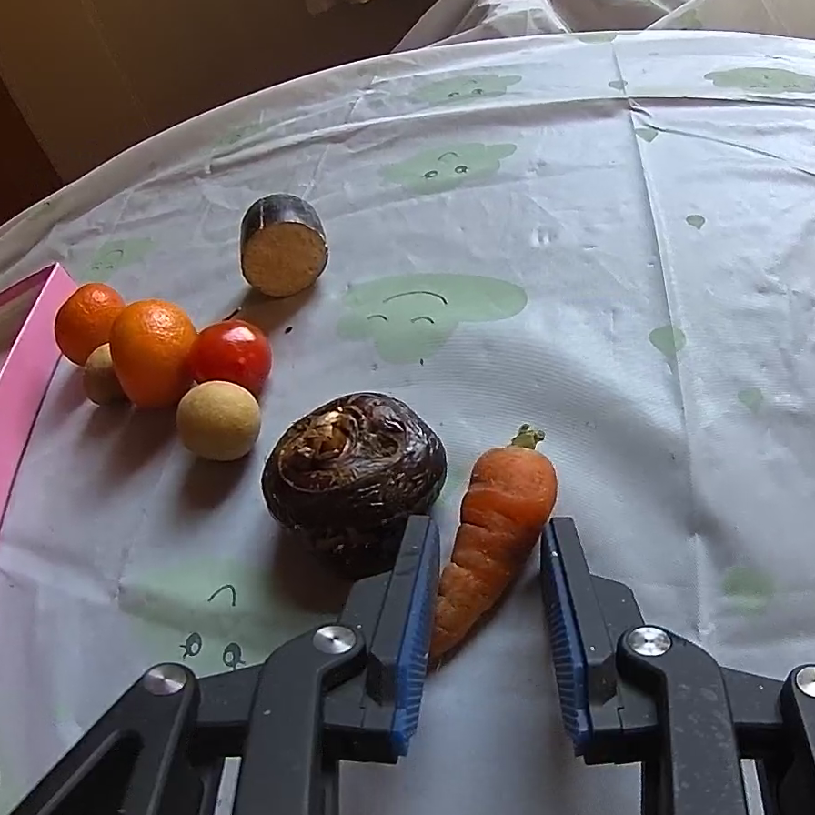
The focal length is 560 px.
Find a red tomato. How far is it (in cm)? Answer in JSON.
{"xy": [230, 348], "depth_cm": 17.3}
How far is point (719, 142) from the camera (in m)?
0.23
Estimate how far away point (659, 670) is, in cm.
7.2
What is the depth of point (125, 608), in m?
0.14
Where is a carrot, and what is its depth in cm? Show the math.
Pixel: (508, 500)
Edges: (456, 535), (525, 558)
Apparent size = sqrt((525 - 456)^2 + (558 - 535)^2) = 73 px
Real size ≈ 1.6 cm
Depth = focal length * real size / apparent size = 560 * 1.6 / 73 = 12.3 cm
